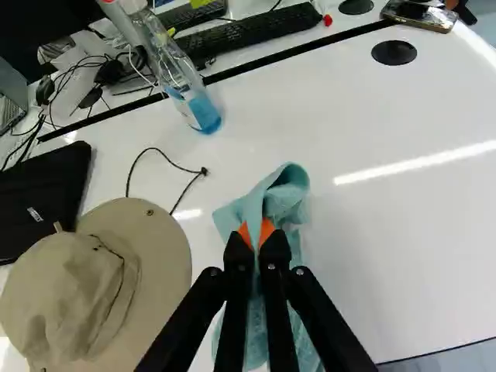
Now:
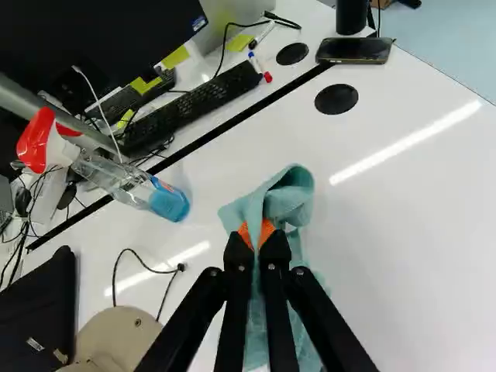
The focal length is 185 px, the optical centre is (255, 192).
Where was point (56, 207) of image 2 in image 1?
[78, 105]
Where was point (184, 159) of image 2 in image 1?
[224, 81]
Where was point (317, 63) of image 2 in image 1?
[380, 19]
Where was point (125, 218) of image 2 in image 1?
[150, 124]
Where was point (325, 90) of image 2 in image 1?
[384, 43]
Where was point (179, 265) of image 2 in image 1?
[202, 169]
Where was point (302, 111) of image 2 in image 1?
[356, 57]
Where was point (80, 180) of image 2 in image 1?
[108, 84]
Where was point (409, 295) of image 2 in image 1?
[433, 226]
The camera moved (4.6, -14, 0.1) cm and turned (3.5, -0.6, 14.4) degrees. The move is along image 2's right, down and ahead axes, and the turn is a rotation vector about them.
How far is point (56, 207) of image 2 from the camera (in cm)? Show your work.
In image 1: (78, 105)
Lens distortion: too large to triangulate
Depth by eye ≈ 58.0 cm
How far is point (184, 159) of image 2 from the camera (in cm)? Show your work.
In image 1: (224, 81)
Lens distortion: small
Without the rotation = (224, 81) rotated by (-3.5, 0.6, -14.4) degrees = (203, 106)
Parallax in y = 106 - 159 = -53 px
Pixels from centre = 106 - 192 = -86 px
Depth = (focal length × move down - pixels from centre × move ahead) / parallax = (185 × (-14) - (-86) × 0.1) / (-53) = (-2590 - (-8.6)) / (-53) = -2581.4 / (-53) = 48.7 cm
